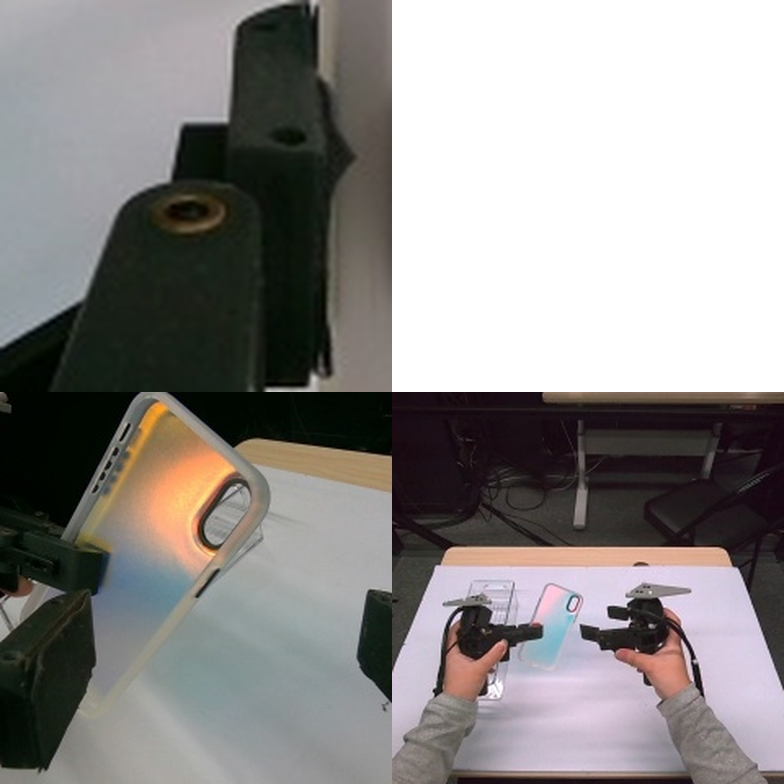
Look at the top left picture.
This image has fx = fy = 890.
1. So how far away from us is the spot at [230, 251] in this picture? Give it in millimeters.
72 mm from the camera.
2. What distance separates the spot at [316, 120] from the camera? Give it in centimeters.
8.7 cm or so.
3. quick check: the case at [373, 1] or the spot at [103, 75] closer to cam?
That would be the case at [373, 1].
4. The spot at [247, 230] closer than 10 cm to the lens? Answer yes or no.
Yes.
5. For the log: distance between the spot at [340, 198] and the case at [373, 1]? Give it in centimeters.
Close to 2.1 cm.
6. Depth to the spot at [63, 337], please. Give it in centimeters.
Around 7.7 cm.
